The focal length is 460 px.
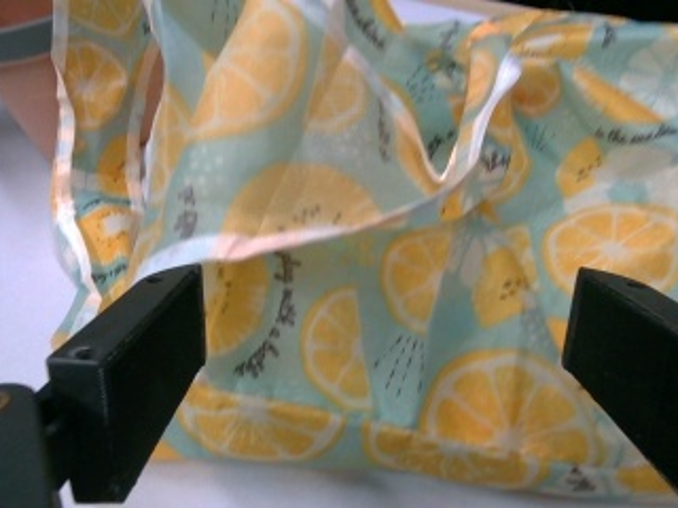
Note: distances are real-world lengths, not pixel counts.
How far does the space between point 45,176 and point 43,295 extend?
11.5 centimetres

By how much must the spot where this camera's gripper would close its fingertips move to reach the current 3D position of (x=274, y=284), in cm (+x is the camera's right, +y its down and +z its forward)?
(-2.8, 0.3, 2.9)

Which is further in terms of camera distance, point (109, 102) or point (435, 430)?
point (109, 102)

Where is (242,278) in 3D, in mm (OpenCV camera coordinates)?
(-29, 7, 140)

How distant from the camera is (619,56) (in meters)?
0.23

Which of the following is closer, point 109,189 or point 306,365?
point 306,365

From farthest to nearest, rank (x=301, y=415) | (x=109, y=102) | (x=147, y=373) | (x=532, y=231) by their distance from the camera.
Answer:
(x=109, y=102) → (x=532, y=231) → (x=301, y=415) → (x=147, y=373)

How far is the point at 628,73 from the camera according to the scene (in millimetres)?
235

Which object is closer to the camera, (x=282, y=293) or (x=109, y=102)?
(x=282, y=293)

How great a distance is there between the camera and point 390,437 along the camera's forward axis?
0.460 feet

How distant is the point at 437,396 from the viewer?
154mm

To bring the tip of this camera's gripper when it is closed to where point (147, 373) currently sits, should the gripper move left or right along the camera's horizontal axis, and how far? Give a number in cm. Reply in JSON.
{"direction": "left", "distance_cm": 3.9}

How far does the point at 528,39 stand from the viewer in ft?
0.82

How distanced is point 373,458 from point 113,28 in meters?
0.26

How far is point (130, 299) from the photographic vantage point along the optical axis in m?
0.08

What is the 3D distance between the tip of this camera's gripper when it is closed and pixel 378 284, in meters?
0.04

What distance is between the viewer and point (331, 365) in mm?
146

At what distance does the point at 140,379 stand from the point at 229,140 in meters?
0.09

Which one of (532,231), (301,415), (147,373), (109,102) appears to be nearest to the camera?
(147,373)

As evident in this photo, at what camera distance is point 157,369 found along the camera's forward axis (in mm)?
75

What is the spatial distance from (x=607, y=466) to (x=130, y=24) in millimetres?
300

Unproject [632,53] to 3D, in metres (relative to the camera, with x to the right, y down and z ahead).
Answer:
(0.149, -0.102, 0.232)

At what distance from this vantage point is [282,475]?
148mm

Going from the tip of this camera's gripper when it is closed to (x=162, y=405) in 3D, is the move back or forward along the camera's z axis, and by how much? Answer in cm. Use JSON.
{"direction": "back", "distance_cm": 3.6}

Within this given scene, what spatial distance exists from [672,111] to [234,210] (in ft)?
0.74

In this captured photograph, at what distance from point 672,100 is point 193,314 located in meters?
0.26

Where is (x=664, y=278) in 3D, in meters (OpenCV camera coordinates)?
(0.128, 0.010, 0.181)
